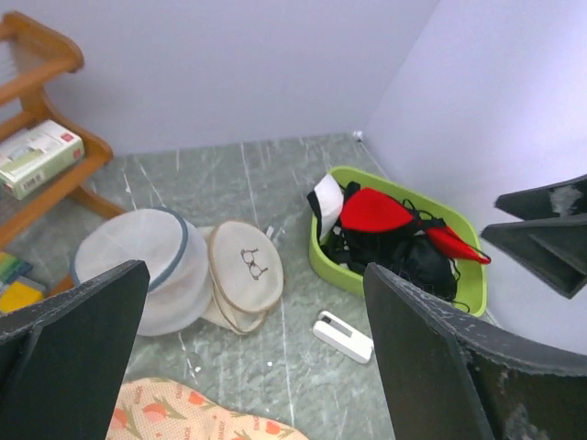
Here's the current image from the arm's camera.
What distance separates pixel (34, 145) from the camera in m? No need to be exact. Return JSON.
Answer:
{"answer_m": 0.49}
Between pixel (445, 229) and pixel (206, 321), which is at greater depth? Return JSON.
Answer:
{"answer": "pixel (445, 229)"}
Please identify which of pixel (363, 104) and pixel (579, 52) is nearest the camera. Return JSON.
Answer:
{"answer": "pixel (579, 52)"}
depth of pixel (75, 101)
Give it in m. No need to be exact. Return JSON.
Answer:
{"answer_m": 0.65}
